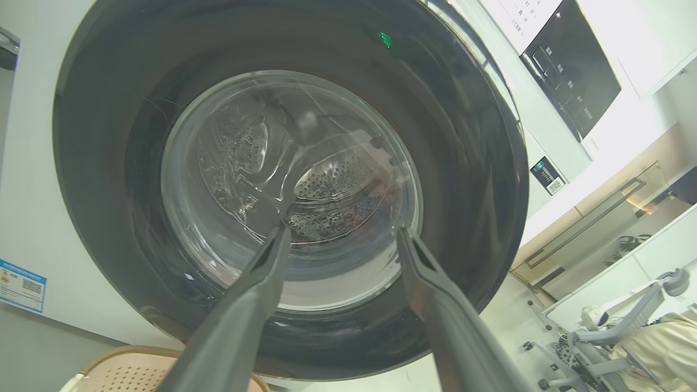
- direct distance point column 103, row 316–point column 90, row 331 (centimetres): 4.7
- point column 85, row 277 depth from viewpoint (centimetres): 31.7
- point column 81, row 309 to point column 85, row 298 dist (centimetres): 2.6
